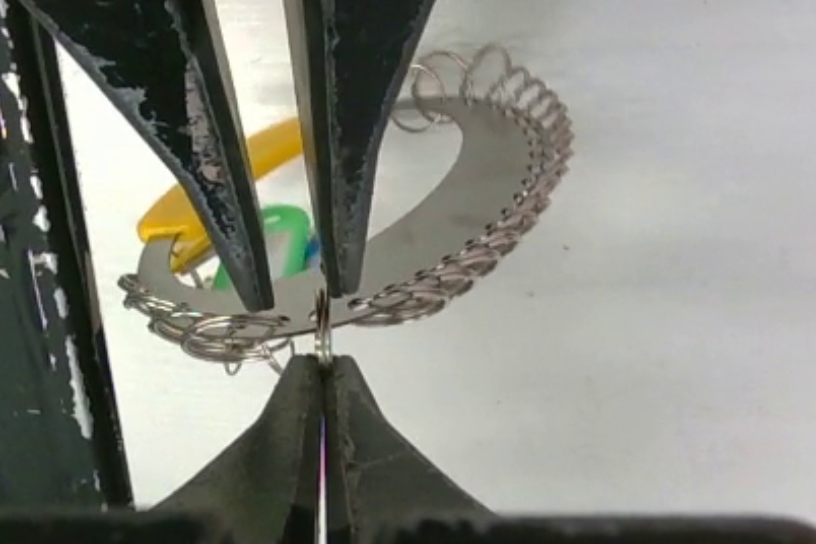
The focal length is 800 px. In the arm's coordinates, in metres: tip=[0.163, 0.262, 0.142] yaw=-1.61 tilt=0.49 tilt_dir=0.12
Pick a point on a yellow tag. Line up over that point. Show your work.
Yellow tag: at (277, 149)
Spot straight below the gripper: (358, 178)
Gap right in the image ≈ -0.026 m
Gap up in the image ≈ 0.013 m
Image right, in the arm's axes = (cos(yaw), sin(yaw)) = (cos(-1.61), sin(-1.61)) = (-0.039, -0.999)
Image up, in the arm's axes = (-sin(yaw), cos(yaw)) = (0.999, -0.039)
Move = gap right × image right + gap up × image up = -0.026 × (-0.039, -0.999) + 0.013 × (0.999, -0.039) = (0.014, 0.025) m
Goal = tip + move = (0.163, 0.262) + (0.014, 0.025) = (0.177, 0.287) m
Length of the move = √(0.014² + 0.025²) = 0.029 m
Lined up before the move (within 0.02 m)? 0.029 ≥ 0.02, so no
